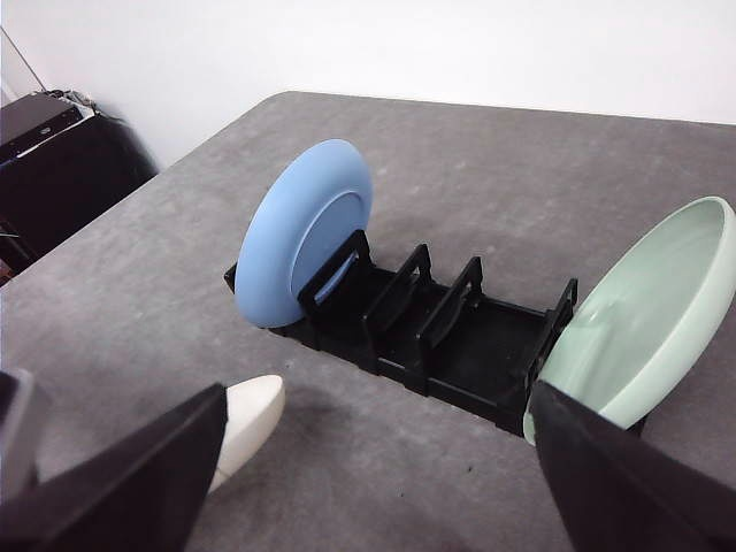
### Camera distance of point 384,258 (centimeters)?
61.4

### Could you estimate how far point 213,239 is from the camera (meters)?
0.738

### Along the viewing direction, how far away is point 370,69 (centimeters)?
90.5

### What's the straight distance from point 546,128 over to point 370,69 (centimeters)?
34.3

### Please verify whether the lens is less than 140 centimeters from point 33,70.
No.

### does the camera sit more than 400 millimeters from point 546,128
Yes.

